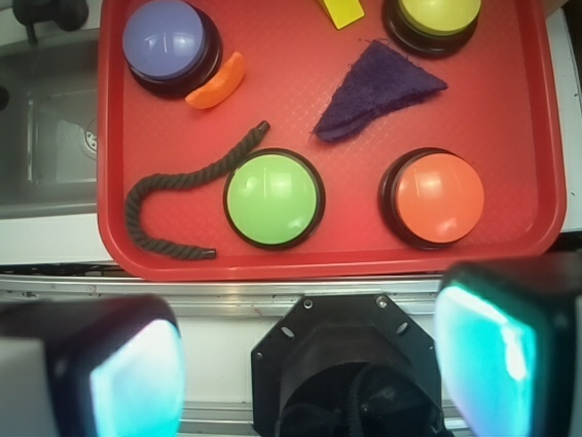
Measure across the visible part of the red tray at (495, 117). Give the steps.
Physical span: about 41.2 cm
Edges: (99, 119), (554, 98)
Span in the image = sqrt((554 - 99)^2 + (119 - 98)^2) = 455 px
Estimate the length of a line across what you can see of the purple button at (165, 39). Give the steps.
Physical span: about 7.1 cm
Edges: (123, 39), (205, 39)
Span in the image = 205 - 123 = 82 px
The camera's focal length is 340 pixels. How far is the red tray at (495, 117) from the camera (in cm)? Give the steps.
Distance = focal length * physical span / span in the image = 340 * 41.2 / 455 = 30.8 cm
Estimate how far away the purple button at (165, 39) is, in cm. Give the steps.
Distance = focal length * physical span / span in the image = 340 * 7.1 / 82 = 29.4 cm
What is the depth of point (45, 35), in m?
0.314
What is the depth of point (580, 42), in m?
0.318
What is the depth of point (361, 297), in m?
0.279
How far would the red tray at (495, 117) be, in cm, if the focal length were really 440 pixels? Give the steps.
Distance = focal length * physical span / span in the image = 440 * 41.2 / 455 = 39.8 cm
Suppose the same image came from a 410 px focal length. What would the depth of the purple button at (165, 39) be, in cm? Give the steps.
Distance = focal length * physical span / span in the image = 410 * 7.1 / 82 = 35.5 cm
